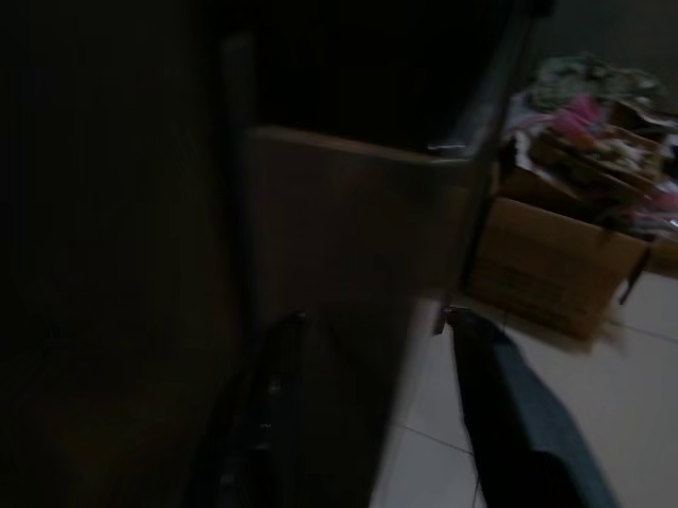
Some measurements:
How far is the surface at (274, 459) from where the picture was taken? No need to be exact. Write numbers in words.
seven centimetres
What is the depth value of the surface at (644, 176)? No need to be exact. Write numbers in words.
ninety-six centimetres
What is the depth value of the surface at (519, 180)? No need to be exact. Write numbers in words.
one hundred one centimetres
